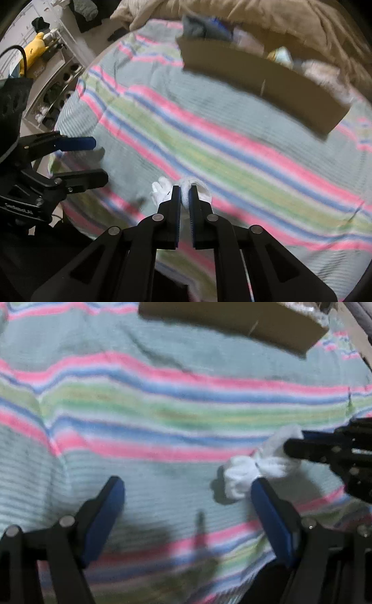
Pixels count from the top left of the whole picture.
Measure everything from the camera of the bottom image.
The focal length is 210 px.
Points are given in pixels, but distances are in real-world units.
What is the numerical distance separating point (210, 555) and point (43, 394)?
213 mm

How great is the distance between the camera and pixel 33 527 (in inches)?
4.21

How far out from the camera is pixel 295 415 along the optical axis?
0.246 metres

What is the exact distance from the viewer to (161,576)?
0.494 feet

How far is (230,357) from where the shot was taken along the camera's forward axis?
22.1cm

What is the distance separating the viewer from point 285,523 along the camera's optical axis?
0.077 m

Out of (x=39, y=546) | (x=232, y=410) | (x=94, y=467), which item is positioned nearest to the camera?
(x=39, y=546)

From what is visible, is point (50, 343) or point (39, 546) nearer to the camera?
point (39, 546)

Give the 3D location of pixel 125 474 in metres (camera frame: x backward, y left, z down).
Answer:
(-0.165, 0.049, 0.018)

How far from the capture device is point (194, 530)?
0.177 meters

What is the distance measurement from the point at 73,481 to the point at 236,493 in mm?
131

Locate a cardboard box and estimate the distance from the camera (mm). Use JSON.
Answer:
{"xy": [231, 310], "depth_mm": 195}

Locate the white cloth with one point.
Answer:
(241, 476)

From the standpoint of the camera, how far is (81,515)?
84mm

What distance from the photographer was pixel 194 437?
201mm

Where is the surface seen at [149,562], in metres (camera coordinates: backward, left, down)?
(-0.151, 0.029, 0.089)

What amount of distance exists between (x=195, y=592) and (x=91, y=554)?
0.439 feet

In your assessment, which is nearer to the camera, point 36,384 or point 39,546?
point 39,546

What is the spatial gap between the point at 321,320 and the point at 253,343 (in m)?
0.114
